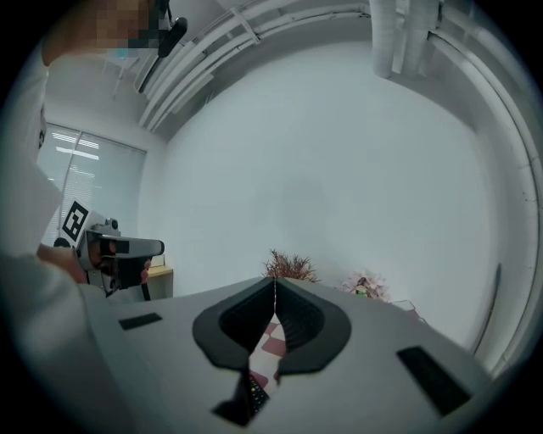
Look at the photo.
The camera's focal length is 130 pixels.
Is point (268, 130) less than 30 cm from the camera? no
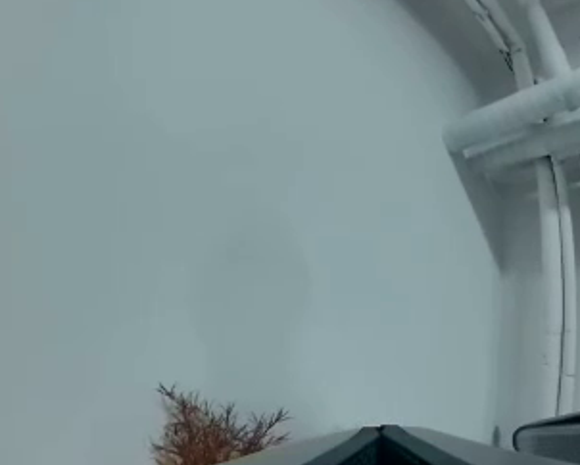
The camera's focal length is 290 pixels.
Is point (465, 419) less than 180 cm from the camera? yes
